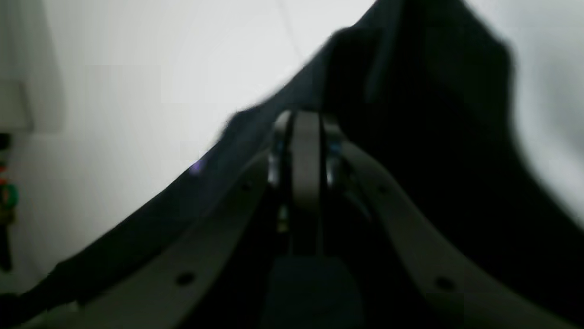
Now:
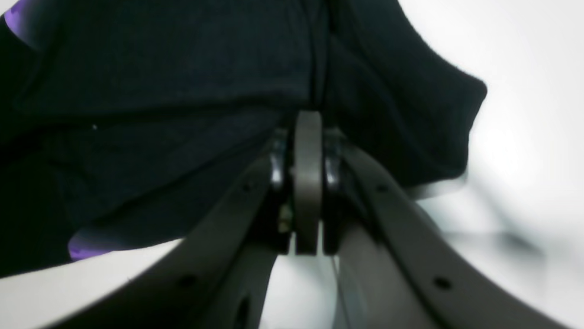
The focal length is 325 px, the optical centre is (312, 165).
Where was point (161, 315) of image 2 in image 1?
on the gripper
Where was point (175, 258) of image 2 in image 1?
on the gripper
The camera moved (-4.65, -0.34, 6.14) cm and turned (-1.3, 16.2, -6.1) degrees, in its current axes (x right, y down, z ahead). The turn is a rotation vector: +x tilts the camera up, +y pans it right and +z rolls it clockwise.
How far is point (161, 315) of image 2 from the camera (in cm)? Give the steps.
In image 1: it moves with the camera, so can't triangulate
Depth ≈ 5.1 cm
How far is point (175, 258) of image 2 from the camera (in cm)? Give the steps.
In image 1: it moves with the camera, so can't triangulate
Depth ≈ 6.4 cm
